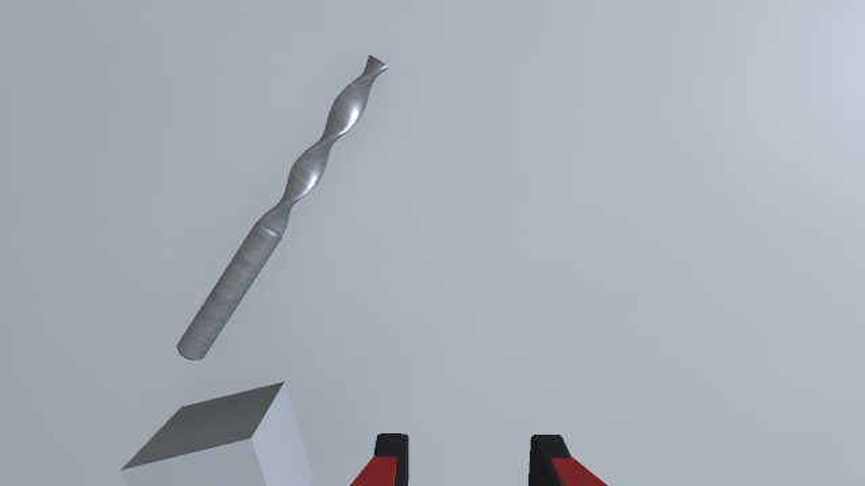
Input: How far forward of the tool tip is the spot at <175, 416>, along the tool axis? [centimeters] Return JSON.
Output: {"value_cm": 2.7}
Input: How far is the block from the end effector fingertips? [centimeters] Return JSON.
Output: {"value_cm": 5.3}
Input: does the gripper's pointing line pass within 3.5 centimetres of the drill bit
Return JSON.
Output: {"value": false}
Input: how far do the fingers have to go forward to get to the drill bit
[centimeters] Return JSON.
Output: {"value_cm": 3.0}
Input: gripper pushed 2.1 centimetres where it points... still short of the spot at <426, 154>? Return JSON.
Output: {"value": true}
